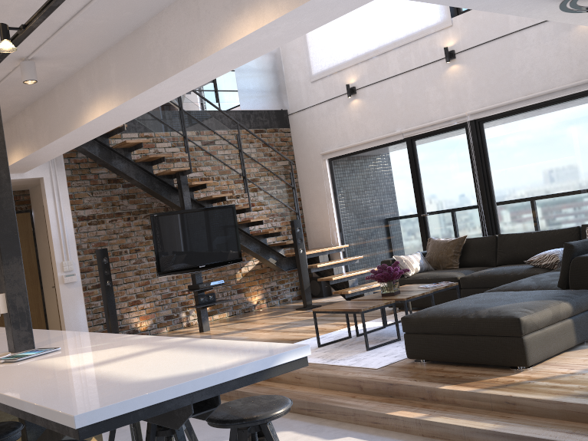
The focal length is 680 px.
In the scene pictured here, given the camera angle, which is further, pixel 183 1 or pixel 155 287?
pixel 155 287

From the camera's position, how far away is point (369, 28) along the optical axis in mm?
9149

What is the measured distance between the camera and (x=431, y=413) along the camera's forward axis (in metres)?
4.00

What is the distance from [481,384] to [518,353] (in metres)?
0.34

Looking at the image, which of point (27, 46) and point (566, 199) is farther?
point (566, 199)

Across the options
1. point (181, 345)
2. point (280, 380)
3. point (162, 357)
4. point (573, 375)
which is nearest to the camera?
point (162, 357)

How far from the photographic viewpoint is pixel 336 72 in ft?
31.9

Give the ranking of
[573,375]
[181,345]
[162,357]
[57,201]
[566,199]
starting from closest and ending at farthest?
1. [162,357]
2. [181,345]
3. [573,375]
4. [566,199]
5. [57,201]

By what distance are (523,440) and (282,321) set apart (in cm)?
500

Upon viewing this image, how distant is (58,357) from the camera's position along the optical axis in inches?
115

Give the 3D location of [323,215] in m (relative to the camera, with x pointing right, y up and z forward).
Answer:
(0.44, 0.08, 10.30)

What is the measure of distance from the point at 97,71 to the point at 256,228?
16.3ft

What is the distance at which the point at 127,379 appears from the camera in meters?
2.17

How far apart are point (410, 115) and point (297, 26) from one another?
17.0 feet

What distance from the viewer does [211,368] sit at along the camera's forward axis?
2.14 m

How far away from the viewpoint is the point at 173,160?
30.5 ft

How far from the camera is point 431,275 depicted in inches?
289

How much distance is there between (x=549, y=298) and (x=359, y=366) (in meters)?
1.43

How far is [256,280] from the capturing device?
995cm

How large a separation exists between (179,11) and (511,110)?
465cm

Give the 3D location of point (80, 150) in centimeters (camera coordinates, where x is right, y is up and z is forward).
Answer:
(-253, 83, 804)

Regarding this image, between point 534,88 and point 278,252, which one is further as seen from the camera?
point 278,252

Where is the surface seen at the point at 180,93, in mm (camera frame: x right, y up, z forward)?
(-844, 947, 5050)
